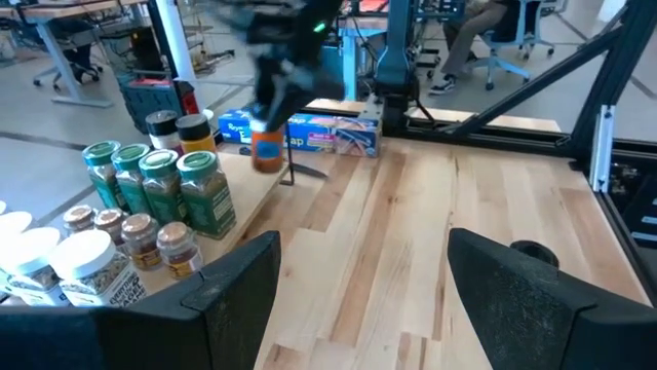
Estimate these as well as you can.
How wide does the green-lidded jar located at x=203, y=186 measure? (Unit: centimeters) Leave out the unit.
5.1
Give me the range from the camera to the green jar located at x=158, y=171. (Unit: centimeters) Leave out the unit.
38.1
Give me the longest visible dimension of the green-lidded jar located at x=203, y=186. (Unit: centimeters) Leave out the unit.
11.1
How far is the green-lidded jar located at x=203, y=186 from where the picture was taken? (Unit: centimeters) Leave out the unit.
38.5
